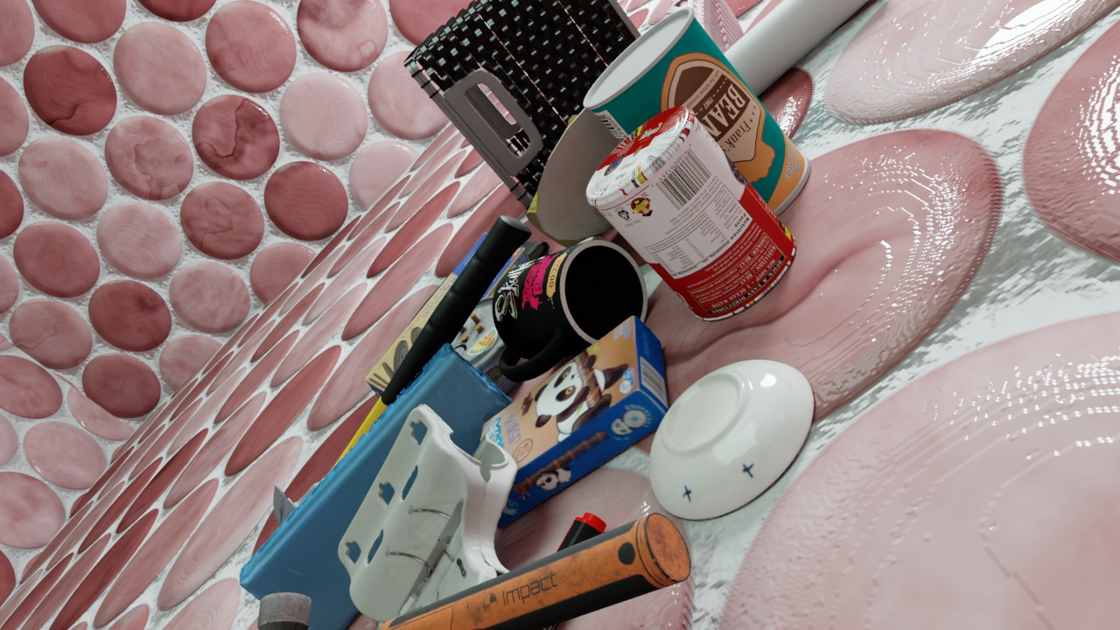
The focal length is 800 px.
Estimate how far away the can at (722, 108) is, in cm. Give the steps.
Edge pixels: (642, 34), (781, 213)
Physical size ≈ 16.8 cm
Size in pixels = √((781 - 642)² + (213 - 34)²) = 227 px
Distance from the camera = focal length × physical size / size in pixels = 800 × 16.8 / 227 = 59.2 cm
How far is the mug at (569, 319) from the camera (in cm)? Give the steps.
Edge pixels: (499, 364), (645, 283)
Physical size ≈ 13.0 cm
Size in pixels = √((645 - 499)² + (364 - 283)²) = 167 px
Distance from the camera = focal length × physical size / size in pixels = 800 × 13.0 / 167 = 62.3 cm
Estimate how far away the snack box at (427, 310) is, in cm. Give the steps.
Edge pixels: (519, 245), (375, 393)
Physical size ≈ 21.0 cm
Size in pixels = √((519 - 375)² + (393 - 245)²) = 206 px
Distance from the camera = focal length × physical size / size in pixels = 800 × 21.0 / 206 = 81.6 cm
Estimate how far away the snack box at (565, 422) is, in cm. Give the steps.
Edge pixels: (499, 521), (668, 401)
Physical size ≈ 14.2 cm
Size in pixels = √((668 - 499)² + (521 - 401)²) = 207 px
Distance from the camera = focal length × physical size / size in pixels = 800 × 14.2 / 207 = 54.9 cm
